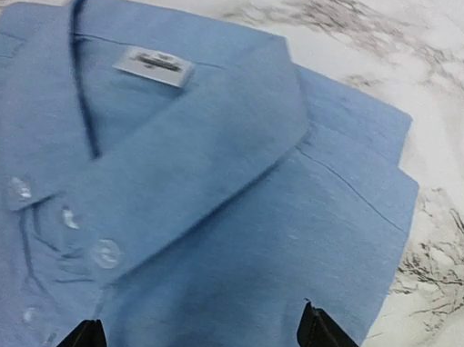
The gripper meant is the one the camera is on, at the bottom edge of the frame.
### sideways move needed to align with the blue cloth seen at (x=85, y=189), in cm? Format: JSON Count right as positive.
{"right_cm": -5}

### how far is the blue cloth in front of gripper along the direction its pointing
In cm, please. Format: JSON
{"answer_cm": 5}

